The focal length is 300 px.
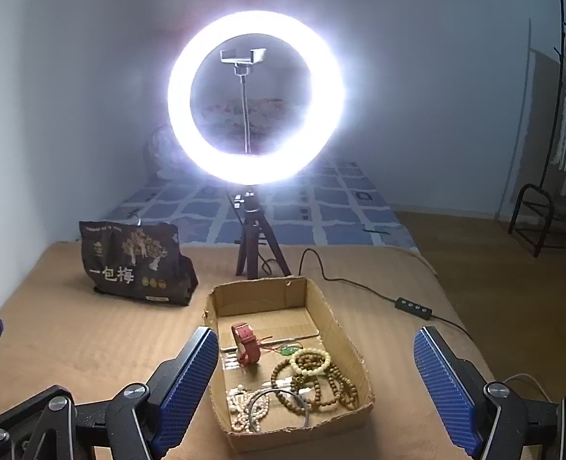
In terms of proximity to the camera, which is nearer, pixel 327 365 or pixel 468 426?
pixel 468 426

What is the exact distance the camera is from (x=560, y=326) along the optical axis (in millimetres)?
761

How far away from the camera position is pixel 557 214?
1.226m

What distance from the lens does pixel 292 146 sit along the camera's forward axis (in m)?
0.401

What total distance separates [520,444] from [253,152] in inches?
16.89

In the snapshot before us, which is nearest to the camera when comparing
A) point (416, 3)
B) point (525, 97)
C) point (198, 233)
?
point (198, 233)

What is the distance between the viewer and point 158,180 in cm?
121.9

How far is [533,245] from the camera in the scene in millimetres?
1309

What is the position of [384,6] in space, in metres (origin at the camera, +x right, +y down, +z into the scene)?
(0.511, -1.259, 1.238)

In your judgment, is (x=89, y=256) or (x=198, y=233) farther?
(x=198, y=233)

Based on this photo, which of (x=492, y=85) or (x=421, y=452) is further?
(x=492, y=85)

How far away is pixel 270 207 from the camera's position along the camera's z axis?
941mm

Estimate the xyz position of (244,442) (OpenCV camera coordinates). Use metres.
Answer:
(-0.045, 0.207, 0.237)

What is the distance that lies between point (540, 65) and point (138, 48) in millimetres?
2357

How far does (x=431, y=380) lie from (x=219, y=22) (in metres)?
0.442

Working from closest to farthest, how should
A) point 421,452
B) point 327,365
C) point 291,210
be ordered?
point 421,452
point 327,365
point 291,210

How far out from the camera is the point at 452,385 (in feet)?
0.234

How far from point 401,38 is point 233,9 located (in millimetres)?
932

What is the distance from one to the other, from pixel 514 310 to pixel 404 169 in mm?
1063

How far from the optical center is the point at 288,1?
1263 mm

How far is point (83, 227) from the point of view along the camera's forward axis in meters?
0.478

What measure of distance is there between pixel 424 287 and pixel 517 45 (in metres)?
1.910

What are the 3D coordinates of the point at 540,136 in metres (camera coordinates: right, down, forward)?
(1.771, -0.707, 1.426)
